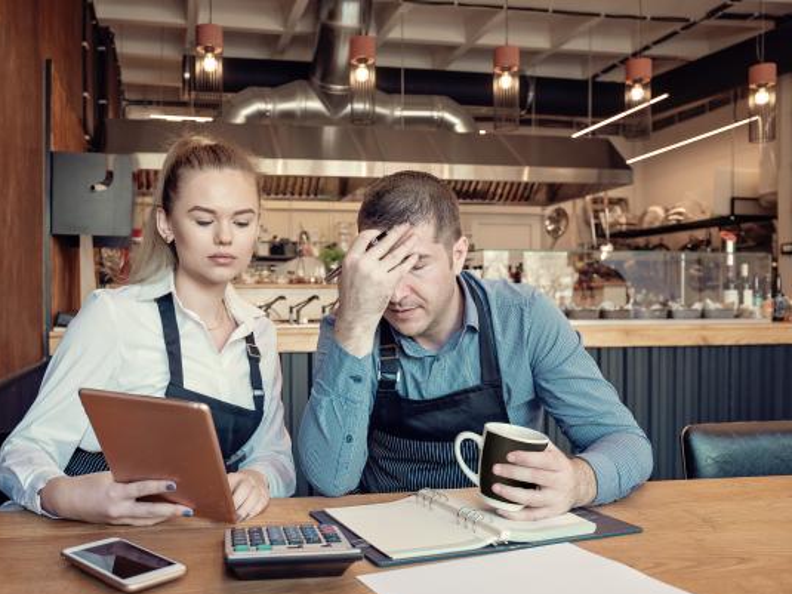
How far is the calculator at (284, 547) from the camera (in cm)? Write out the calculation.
Opposite edges: (223, 554), (361, 550)
Actual size across the line of sight ≈ 15.9 cm
Size in the image = √((361 − 223)² + (554 − 550)²) = 138 px
Focal length ≈ 770 px
Distance from the camera = focal length × actual size ÷ size in the image = 770 × 15.9 ÷ 138 = 88.7 cm
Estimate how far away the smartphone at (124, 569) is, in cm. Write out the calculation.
Opposite edges: (62, 551), (186, 571)
Actual size across the line of sight ≈ 14.6 cm
Size in the image = √((186 − 62)² + (571 − 551)²) = 126 px
Distance from the camera = focal length × actual size ÷ size in the image = 770 × 14.6 ÷ 126 = 89.2 cm
